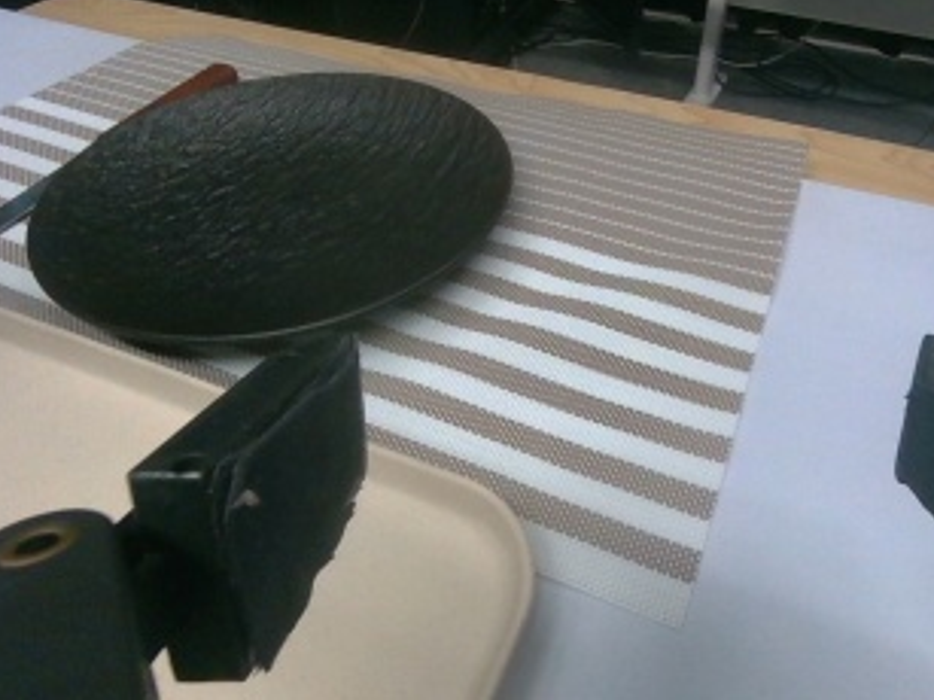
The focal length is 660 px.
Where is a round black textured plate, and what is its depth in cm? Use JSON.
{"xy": [284, 199], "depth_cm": 31.5}
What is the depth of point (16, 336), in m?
0.252
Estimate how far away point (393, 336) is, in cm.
26.6
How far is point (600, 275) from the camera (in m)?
0.294
